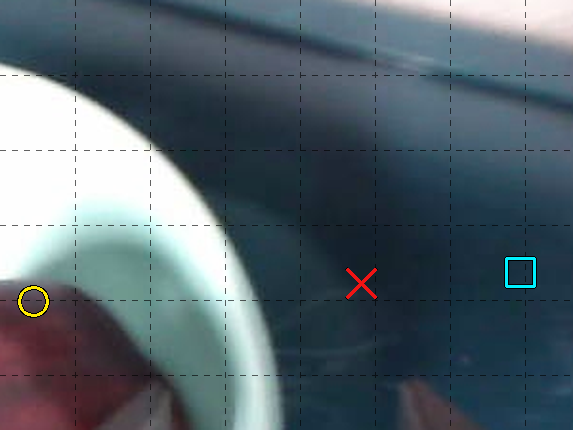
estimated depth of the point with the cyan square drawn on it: 16.5 centimetres
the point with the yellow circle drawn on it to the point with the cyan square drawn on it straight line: 9.0 centimetres
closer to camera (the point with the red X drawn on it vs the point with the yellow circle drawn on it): the point with the yellow circle drawn on it
